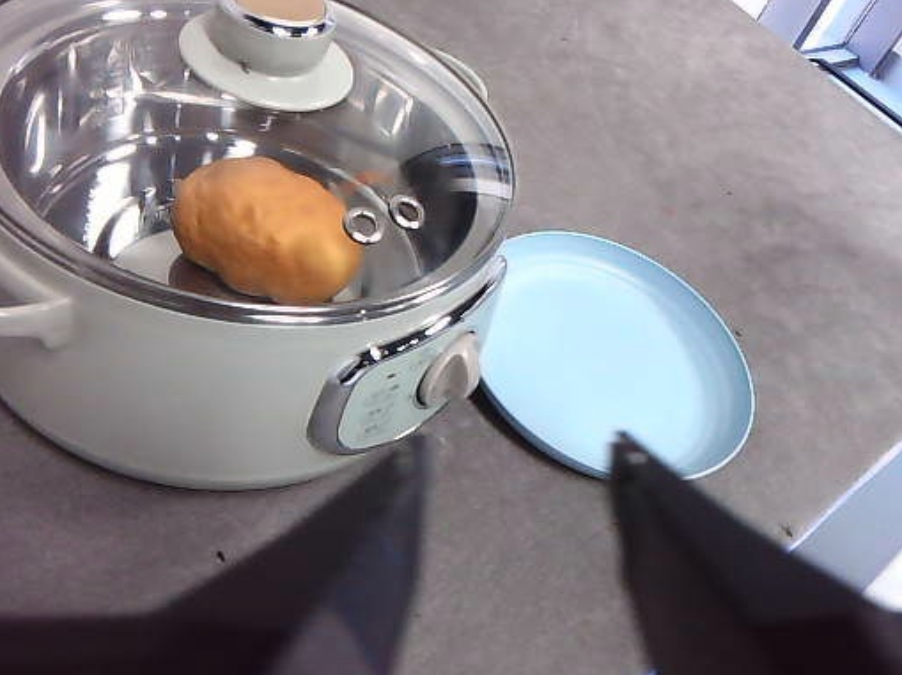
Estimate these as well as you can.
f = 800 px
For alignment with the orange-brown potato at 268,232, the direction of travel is left.
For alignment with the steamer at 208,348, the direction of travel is left.
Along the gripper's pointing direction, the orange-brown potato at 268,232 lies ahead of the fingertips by 23.0 cm.
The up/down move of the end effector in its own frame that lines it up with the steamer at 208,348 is 4.7 cm down.
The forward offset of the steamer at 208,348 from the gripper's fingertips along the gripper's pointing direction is 15.1 cm.
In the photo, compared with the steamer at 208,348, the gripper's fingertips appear lower.
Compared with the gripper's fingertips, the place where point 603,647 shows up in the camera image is lower.
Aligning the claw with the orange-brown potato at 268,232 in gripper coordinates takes 11.1 cm left and 2.7 cm down.
